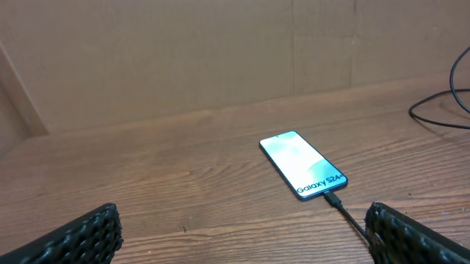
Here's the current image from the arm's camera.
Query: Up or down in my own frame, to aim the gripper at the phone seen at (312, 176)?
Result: down
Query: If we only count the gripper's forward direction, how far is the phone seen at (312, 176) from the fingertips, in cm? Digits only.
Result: 20.6
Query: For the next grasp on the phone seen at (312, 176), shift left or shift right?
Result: right
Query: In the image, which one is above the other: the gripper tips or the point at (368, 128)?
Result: the point at (368, 128)
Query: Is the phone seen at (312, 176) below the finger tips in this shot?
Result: no
